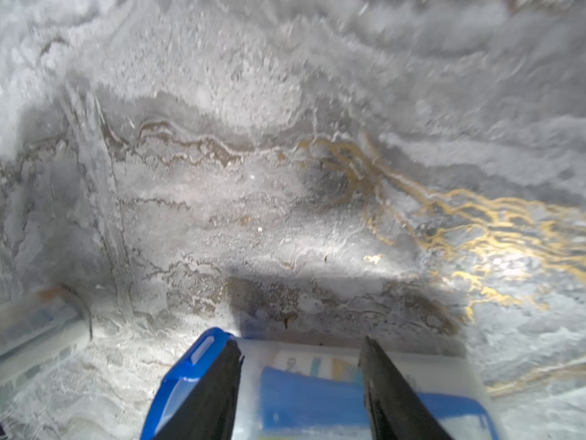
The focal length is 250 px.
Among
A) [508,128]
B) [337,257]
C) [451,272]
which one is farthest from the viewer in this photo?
[337,257]

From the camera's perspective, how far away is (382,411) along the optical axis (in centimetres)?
6.8

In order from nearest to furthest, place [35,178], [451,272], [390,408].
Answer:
1. [390,408]
2. [451,272]
3. [35,178]

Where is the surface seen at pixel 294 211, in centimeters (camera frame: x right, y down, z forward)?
(0.1, -0.5, 14.5)

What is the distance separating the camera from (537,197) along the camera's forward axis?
9.8cm

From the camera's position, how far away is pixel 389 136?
0.12 metres

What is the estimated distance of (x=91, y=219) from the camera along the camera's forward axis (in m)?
0.23

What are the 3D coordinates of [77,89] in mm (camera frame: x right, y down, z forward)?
(-165, -94, 194)

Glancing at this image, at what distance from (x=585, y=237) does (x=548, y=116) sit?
0.159 ft

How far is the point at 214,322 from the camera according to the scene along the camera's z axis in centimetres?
19.3

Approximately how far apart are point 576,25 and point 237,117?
150 millimetres

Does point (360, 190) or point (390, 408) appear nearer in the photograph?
point (390, 408)

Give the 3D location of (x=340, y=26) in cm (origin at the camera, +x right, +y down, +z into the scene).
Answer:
(2.3, -8.5, 11.3)

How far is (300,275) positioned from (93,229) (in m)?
0.20

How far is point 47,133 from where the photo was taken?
0.727 ft

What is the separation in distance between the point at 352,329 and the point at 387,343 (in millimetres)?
21

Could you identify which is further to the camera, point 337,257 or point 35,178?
point 35,178

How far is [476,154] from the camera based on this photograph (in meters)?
0.10

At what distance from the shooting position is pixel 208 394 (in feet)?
0.22

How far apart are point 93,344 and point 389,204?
1.077 feet

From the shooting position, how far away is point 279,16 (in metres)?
0.12

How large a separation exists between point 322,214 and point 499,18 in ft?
0.35

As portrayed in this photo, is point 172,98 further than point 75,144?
No
